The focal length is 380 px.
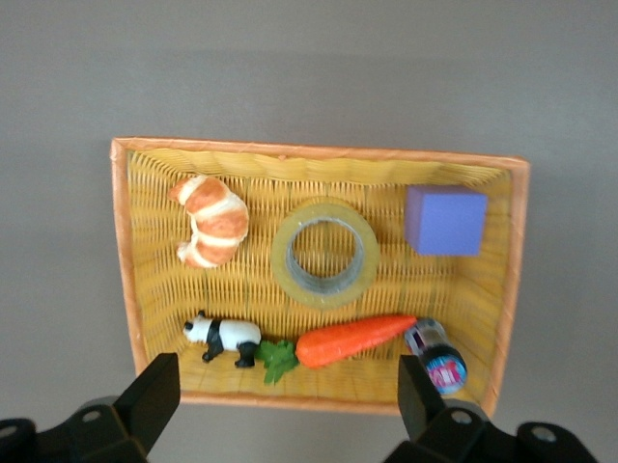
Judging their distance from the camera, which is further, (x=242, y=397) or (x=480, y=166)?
(x=242, y=397)

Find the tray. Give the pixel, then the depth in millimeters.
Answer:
(154, 251), 408 millimeters

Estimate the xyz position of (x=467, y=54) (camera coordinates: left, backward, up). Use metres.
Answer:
(-0.162, -0.386, 0.189)

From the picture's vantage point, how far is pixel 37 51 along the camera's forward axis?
39.0 centimetres

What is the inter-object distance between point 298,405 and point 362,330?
0.11m

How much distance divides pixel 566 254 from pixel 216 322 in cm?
41.7

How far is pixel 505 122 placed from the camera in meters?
0.40

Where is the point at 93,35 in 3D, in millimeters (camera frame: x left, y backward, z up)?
(228, -386, 209)

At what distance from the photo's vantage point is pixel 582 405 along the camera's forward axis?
1.585 ft

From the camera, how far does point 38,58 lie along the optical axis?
1.286 feet

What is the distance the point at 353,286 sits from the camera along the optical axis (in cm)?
39.0

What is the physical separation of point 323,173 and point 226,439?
0.38 metres

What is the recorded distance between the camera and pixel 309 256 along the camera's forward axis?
0.44 m

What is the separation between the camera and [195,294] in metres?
0.45

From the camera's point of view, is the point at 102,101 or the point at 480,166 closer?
the point at 480,166

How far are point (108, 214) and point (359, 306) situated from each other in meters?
0.31

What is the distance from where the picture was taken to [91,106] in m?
0.40

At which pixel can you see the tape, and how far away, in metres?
(326,294), 0.394 metres

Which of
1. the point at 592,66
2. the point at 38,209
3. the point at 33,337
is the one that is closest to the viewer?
the point at 592,66
